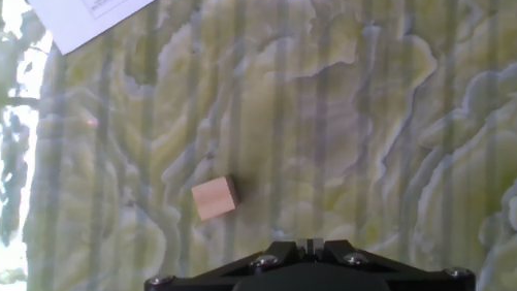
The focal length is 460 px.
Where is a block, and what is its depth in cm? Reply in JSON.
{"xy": [215, 194], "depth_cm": 39.9}
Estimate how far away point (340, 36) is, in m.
0.44
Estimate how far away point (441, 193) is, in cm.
43.5
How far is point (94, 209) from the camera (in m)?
0.42
